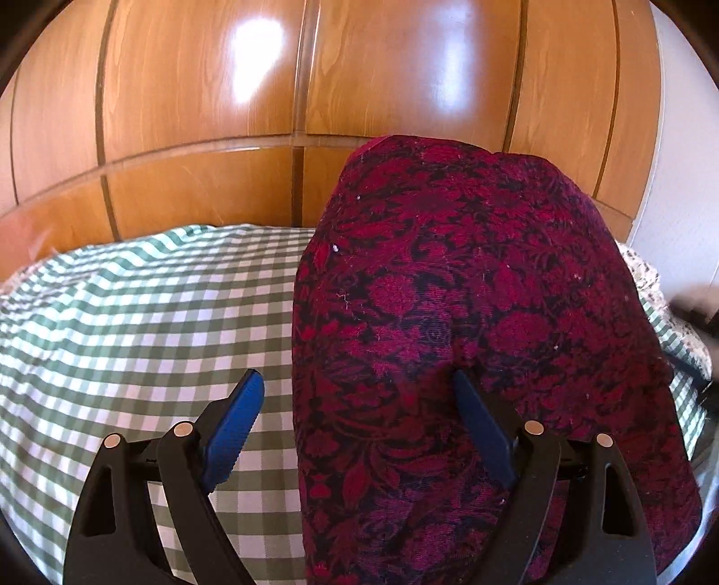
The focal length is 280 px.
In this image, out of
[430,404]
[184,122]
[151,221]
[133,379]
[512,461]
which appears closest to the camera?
[512,461]

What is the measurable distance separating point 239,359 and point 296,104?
1.330 ft

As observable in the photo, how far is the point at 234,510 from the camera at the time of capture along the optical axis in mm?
120

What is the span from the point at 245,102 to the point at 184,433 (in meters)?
0.486

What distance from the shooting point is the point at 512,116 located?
40.9 centimetres

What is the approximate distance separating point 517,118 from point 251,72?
51.2cm

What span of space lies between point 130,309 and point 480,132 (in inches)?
24.73

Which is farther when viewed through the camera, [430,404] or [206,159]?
[206,159]

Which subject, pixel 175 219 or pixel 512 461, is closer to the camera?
pixel 512 461

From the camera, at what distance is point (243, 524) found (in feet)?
0.373

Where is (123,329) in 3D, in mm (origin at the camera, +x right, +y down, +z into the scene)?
(-246, 30, 208)

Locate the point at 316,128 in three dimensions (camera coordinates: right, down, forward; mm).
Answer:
(-74, -289, 399)

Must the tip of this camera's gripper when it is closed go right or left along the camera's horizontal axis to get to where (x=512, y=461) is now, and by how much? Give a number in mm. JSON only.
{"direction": "right", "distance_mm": 45}

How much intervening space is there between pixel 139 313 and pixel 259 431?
0.644ft

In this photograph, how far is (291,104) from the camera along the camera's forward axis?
1.204 feet

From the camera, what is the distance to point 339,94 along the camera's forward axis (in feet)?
1.205

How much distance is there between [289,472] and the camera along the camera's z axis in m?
0.149

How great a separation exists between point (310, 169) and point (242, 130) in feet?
0.474

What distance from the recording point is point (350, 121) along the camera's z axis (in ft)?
1.311

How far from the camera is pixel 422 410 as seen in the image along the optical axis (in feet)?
0.341

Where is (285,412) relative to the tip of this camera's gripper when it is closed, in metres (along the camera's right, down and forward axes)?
(-0.054, 0.047, 0.054)

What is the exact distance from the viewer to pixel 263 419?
17.8 cm

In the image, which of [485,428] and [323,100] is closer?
[485,428]

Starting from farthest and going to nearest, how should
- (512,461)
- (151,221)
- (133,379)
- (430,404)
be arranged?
(151,221) → (133,379) → (430,404) → (512,461)

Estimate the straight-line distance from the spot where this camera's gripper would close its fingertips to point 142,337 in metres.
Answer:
0.229

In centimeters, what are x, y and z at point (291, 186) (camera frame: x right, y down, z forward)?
(-12.3, -20.4, 46.1)

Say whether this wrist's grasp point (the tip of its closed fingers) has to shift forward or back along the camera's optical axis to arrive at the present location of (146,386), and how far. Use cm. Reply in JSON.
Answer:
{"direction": "forward", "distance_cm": 4.2}
